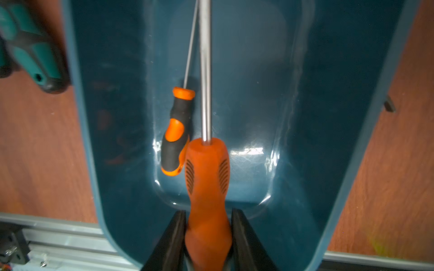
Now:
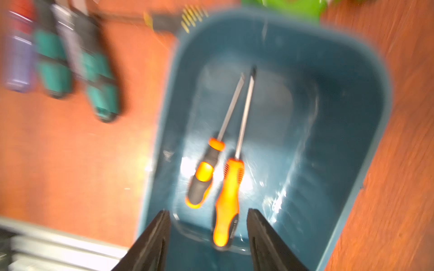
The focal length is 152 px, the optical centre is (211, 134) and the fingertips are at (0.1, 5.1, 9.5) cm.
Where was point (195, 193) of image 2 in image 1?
[168, 158]
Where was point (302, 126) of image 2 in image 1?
[295, 43]
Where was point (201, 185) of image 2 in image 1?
[172, 146]
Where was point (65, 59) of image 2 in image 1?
out of view
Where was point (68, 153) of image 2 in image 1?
[38, 139]
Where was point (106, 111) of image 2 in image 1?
[45, 77]
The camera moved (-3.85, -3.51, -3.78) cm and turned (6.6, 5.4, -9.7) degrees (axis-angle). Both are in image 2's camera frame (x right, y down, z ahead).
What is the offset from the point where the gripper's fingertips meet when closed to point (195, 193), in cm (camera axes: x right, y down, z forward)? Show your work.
Match in image 1: (168, 158)
Lens distortion: small
With the camera's turn undone = (168, 158) rotated by (-6.6, -5.4, 9.7) degrees = (146, 168)
Shift in x = 146 - 195 = -49 px
Pixels from centre = 146 - 211 = -65 px
Depth = (focal length * move right - pixels from centre * move ahead) / shift = (152 * (-3.85) - (-65) * (-3.78)) / (-49) = (-585.2 - 245.7) / (-49) = -830.9 / (-49) = 17.0 cm
Right of the camera ~ -1.8 cm
Down from the camera ~ 6.2 cm
From the fingertips = (right, down, depth) - fingertips = (-1.8, 6.2, 17.0) - (0.1, 5.1, 9.5) = (-1.9, 1.1, 7.5) cm
If I closed now, would that point be between the fingertips? no
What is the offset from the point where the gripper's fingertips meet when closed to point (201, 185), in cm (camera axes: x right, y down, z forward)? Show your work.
Match in image 1: (172, 146)
Lens distortion: small
With the camera's turn undone = (172, 146) rotated by (-6.6, -5.4, 9.7) degrees = (153, 156)
Shift in x = 153 - 201 = -48 px
Pixels from centre = 153 - 211 = -58 px
Depth = (focal length * move right - pixels from centre * move ahead) / shift = (152 * (-3.85) - (-58) * (-3.78)) / (-48) = (-585.2 - 219.24) / (-48) = -804.44 / (-48) = 16.8 cm
Right of the camera ~ -1.1 cm
Down from the camera ~ 5.3 cm
From the fingertips = (right, down, depth) - fingertips = (-1.1, 5.3, 16.8) - (0.1, 5.1, 9.5) = (-1.2, 0.2, 7.3) cm
If I closed now, would that point be between the fingertips? no
